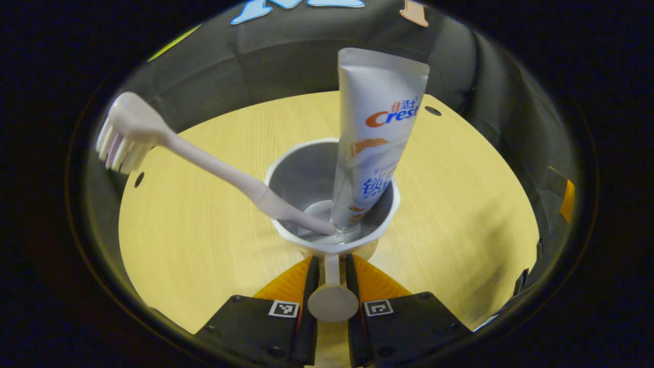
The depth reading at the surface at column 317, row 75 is 38.0 centimetres.
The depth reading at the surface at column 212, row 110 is 38.3 centimetres.
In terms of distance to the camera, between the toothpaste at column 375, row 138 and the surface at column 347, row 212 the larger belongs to the surface at column 347, row 212.
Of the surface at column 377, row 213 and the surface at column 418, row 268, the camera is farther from the surface at column 418, row 268.
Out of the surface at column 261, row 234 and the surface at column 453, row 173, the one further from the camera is the surface at column 453, row 173.
